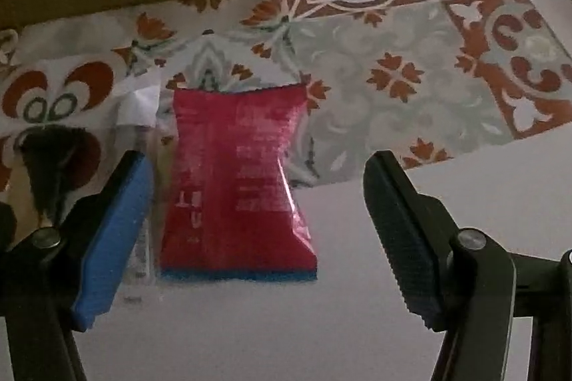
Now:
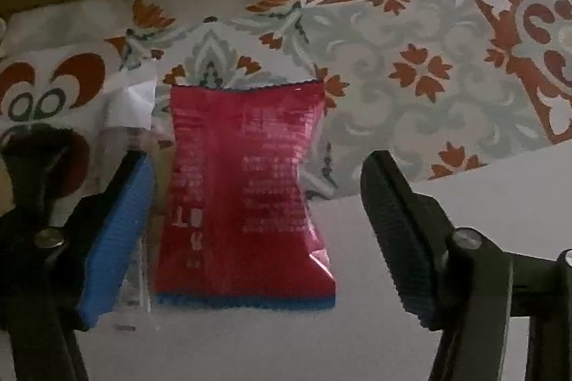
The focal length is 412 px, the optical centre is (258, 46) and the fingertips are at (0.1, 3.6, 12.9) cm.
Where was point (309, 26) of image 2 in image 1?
[296, 37]
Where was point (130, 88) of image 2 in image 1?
[137, 92]
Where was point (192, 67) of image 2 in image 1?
[191, 74]
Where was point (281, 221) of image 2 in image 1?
[268, 201]
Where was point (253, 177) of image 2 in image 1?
[245, 164]
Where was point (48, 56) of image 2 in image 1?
[60, 65]
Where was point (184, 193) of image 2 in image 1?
[186, 179]
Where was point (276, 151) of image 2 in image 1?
[264, 142]
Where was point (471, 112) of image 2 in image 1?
[440, 111]
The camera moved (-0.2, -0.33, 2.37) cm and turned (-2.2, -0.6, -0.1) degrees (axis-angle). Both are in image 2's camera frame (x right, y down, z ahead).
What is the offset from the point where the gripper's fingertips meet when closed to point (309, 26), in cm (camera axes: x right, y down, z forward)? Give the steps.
Match in image 1: (296, 37)
Lens distortion: small
Corrected for the turn = (296, 37) rotated by (2.2, 0.6, 0.1) degrees = (300, 21)
Disparity in x = 300 - 309 = -9 px, too small to triangulate
Estimated depth ≈ 19.4 cm
Right of the camera = (x - centre x) · depth / focal length = (309 - 258) · 19.4 / 412 = 2.4 cm
Down from the camera = (y - centre y) · depth / focal length = (26 - 46) · 19.4 / 412 = -0.9 cm
Offset = (right, down, depth) - fingertips = (2.4, -0.9, 19.4) - (0.1, 3.6, 12.9) = (2.3, -4.5, 6.5) cm
Between the fingers? no
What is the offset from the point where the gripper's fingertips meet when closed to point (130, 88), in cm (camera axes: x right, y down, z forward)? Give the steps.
Match in image 1: (137, 92)
Lens distortion: small
Corrected for the turn = (137, 92) rotated by (2.2, 0.6, 0.1) degrees = (142, 76)
Disparity in x = 142 - 130 = 12 px
Pixels from centre = 142 - 258 = -116 px
Depth = (focal length · move right - pixels from centre · move ahead) / disparity = (412 · (-0.2) - (-116) · 2.37) / 12 = (-82.4 - (-274.92)) / 12 = 192.52 / 12 = 16.0 cm
Right of the camera ≈ -5.2 cm
Down from the camera ≈ 1.7 cm
Offset = (right, down, depth) - fingertips = (-5.2, 1.7, 16.0) - (0.1, 3.6, 12.9) = (-5.3, -1.9, 3.1) cm
Between the fingers? no
